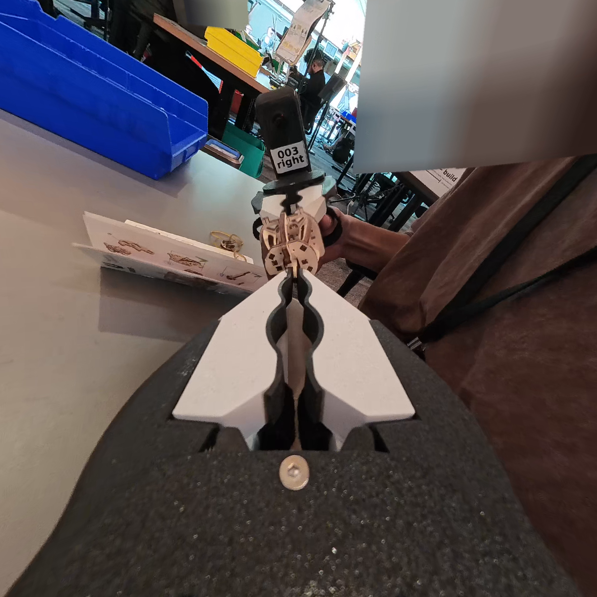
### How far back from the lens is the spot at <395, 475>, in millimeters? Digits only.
49

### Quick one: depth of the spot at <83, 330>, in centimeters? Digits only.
20.2

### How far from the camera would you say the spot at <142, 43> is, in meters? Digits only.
1.393

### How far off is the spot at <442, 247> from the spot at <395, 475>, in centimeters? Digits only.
32.8

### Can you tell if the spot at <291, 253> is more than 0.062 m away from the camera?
Yes

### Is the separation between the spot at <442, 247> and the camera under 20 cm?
No

